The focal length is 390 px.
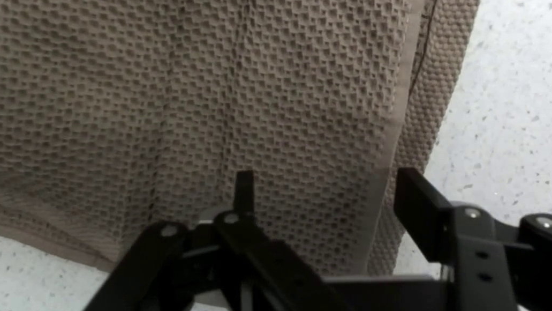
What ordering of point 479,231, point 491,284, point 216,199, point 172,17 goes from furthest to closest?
point 216,199 → point 172,17 → point 479,231 → point 491,284

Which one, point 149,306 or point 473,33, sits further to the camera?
point 473,33

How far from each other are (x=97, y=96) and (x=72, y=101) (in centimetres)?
1.1

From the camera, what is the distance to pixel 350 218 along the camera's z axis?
189mm

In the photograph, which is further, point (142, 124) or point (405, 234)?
point (405, 234)

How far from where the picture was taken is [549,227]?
11.8 cm

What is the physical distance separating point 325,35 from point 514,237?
105 mm

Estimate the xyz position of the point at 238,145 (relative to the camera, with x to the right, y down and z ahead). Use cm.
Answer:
(-1.8, -0.5, 18.6)

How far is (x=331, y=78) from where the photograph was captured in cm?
17.6

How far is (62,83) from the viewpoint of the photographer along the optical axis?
0.561 ft

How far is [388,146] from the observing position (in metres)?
0.173

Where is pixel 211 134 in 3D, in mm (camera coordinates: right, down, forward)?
(-31, -10, 187)

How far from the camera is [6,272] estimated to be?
0.724 ft

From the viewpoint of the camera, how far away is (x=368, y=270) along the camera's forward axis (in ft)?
0.651

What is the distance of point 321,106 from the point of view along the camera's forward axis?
0.179m

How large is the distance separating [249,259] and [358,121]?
9.9 cm

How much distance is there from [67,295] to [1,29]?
0.489ft

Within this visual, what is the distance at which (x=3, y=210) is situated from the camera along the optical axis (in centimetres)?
21.1

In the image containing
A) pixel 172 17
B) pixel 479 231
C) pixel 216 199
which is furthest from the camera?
pixel 216 199

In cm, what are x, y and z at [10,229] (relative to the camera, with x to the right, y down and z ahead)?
(-15.0, 4.2, 21.4)

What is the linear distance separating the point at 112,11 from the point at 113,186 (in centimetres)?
8.0

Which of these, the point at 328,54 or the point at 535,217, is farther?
the point at 328,54
